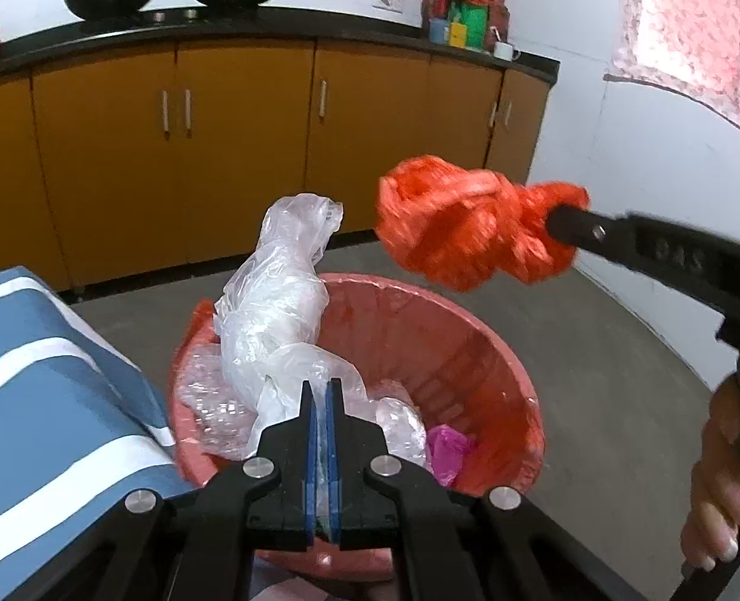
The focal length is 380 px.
Question: Check which of the point at (x=508, y=296) and the point at (x=128, y=3) is farther from the camera.
Answer: My answer is the point at (x=508, y=296).

Question: Check which of the point at (x=603, y=425) and the point at (x=483, y=330) is farther from the camera.
Answer: My answer is the point at (x=603, y=425).

Question: Check which of the point at (x=361, y=10) and the point at (x=207, y=381) is farther from the camera.
Answer: My answer is the point at (x=361, y=10).

Question: what depth is the point at (x=359, y=115) at
Answer: The point at (x=359, y=115) sits about 1063 millimetres away.

